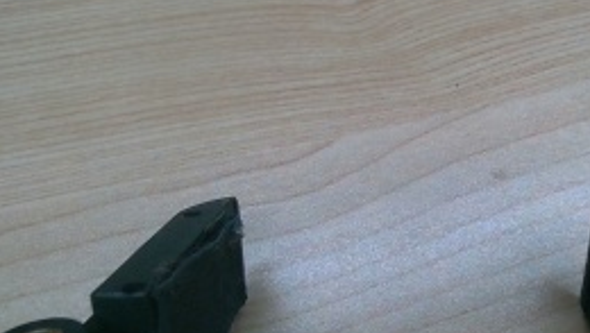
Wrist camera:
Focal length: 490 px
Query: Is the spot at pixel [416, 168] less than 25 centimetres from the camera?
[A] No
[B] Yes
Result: [B]
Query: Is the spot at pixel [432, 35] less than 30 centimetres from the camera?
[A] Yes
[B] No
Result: [A]
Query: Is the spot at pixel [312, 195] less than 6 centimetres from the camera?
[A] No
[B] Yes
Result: [A]
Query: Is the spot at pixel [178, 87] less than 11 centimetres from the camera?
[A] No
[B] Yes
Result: [A]
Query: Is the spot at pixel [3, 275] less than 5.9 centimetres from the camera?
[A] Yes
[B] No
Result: [B]
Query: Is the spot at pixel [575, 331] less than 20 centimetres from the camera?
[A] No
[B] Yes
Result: [B]
